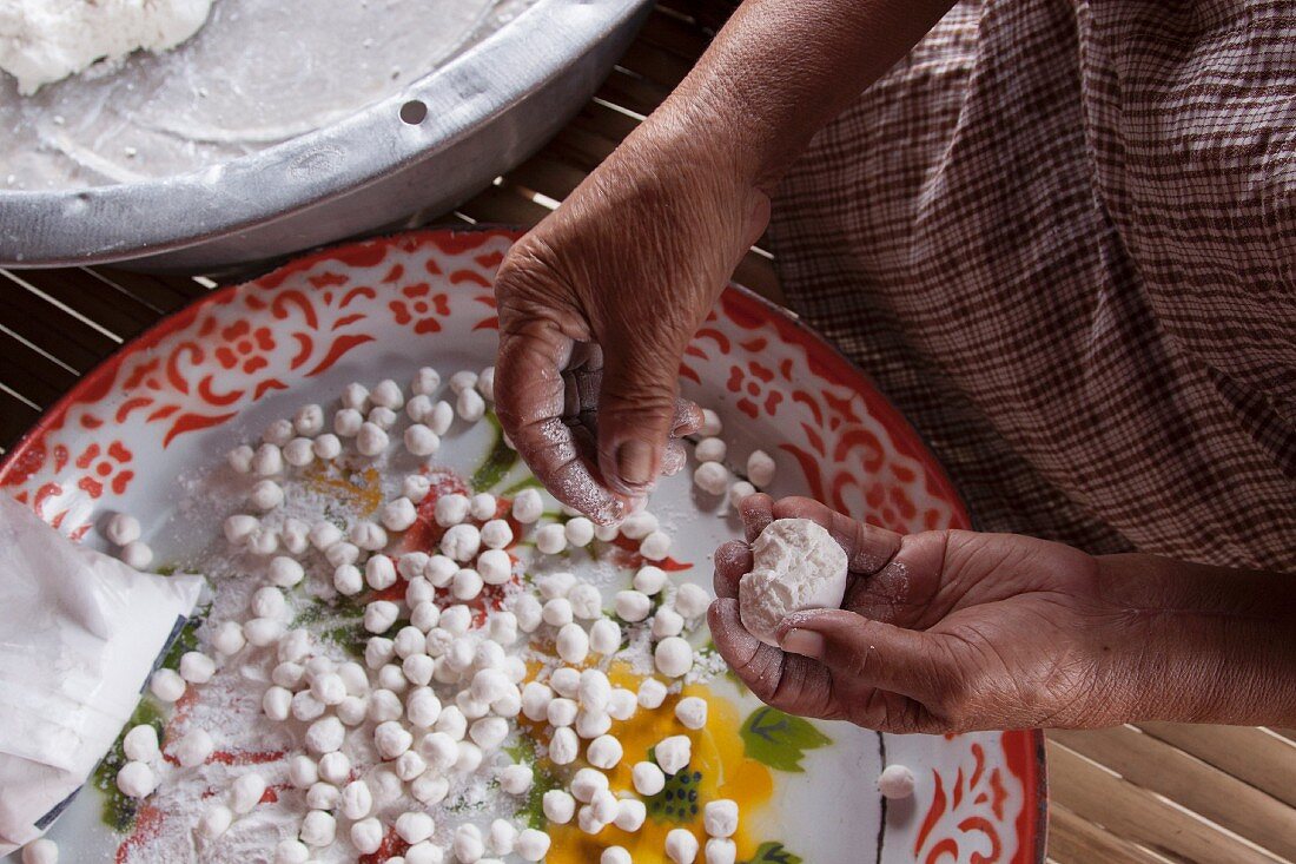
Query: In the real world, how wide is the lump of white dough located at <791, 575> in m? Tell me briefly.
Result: Best guess: 0.042 meters.
